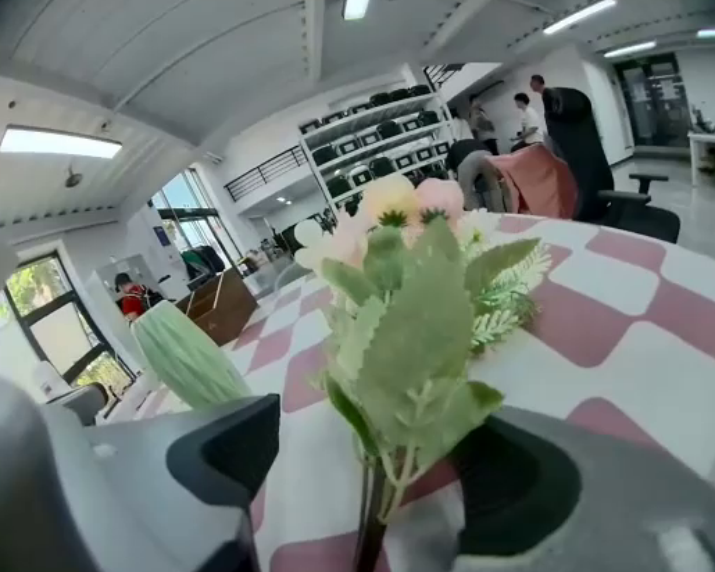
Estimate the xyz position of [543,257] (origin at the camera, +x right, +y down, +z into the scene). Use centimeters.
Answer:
(19.7, -3.3, 17.9)

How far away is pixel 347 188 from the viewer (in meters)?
2.45

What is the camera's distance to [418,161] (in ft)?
8.03

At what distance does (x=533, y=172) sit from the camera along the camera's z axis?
3.598 ft

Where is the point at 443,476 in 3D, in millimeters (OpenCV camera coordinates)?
(37, 82, 66)

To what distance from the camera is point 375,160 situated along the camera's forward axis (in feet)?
7.86

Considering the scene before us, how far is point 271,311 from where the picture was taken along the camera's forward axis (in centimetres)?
40.4

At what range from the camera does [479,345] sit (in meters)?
0.13

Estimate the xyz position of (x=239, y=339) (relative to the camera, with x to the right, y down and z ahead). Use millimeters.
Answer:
(-217, 96, 350)

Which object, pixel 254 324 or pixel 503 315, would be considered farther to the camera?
pixel 254 324

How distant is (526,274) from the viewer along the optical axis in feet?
0.55

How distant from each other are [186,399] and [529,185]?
1925mm

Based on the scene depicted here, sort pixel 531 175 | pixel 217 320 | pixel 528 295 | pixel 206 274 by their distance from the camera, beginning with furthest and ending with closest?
1. pixel 206 274
2. pixel 531 175
3. pixel 217 320
4. pixel 528 295

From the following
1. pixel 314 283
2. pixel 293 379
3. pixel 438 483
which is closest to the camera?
pixel 438 483

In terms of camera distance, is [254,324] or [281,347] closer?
[281,347]

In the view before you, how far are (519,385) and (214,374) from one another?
212 mm

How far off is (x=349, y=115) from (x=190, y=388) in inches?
118.65

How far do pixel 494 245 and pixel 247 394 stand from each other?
332 mm

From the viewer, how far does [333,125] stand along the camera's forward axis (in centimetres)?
217.3

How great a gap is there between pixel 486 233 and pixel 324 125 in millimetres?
2775

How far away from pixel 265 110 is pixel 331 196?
5.660 ft

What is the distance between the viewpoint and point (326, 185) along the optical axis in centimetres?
241.6

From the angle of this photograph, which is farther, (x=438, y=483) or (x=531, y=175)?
(x=531, y=175)
